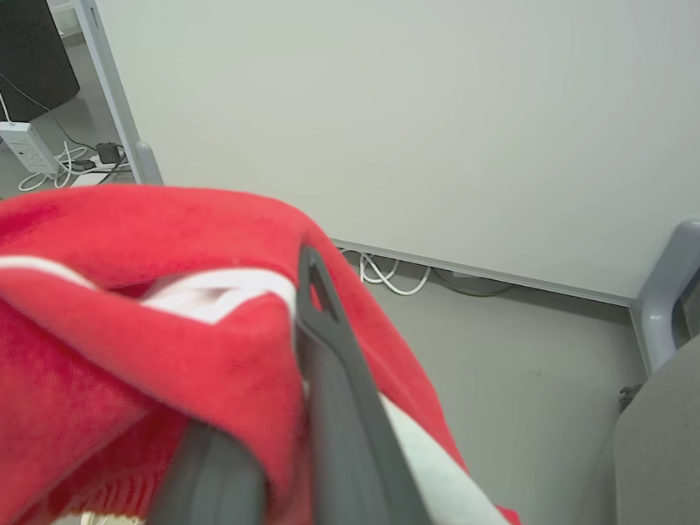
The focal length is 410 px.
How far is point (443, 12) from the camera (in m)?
0.508
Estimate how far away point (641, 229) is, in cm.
56.5
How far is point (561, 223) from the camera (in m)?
0.609
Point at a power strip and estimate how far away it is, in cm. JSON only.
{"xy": [18, 135], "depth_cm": 114.2}
